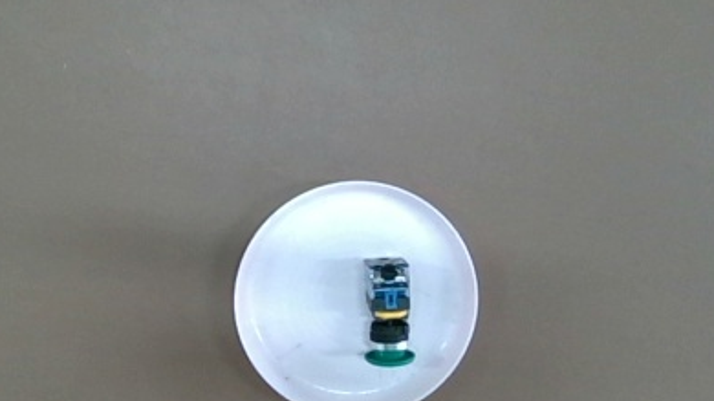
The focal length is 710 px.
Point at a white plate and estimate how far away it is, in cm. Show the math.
Position in the image: (299, 299)
Edges: (235, 300), (476, 300)
Apparent size = 476 - 235 = 241 px
Physical size ≈ 18.5 cm
Distance = focal length * physical size / apparent size = 710 * 18.5 / 241 = 54.5 cm
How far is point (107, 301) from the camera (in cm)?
56.0
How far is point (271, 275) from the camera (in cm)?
54.8
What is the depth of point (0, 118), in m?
0.543
